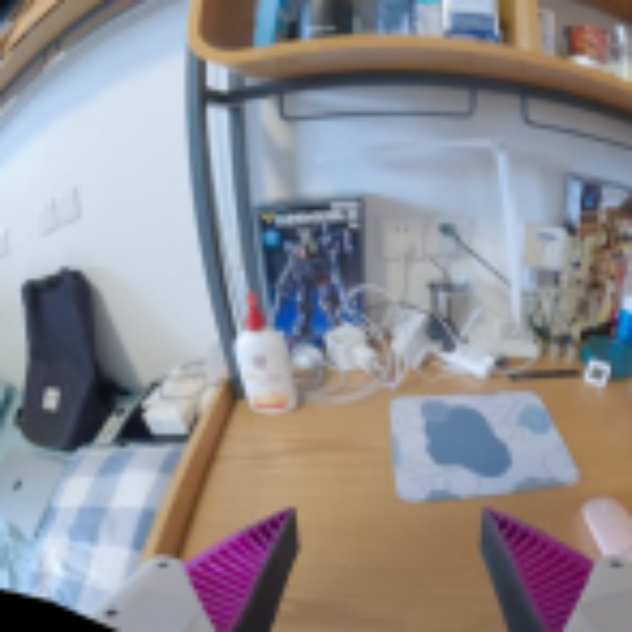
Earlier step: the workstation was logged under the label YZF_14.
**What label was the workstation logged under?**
YZF_14

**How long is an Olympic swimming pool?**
50 metres

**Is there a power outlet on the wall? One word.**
Yes

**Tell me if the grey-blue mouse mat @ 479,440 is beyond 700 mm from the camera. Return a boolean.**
False

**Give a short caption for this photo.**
Gripper over a cluttered dorm desk

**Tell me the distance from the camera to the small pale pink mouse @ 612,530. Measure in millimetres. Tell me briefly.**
Roughly 283 mm from the viewpoint.

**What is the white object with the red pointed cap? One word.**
Bottle

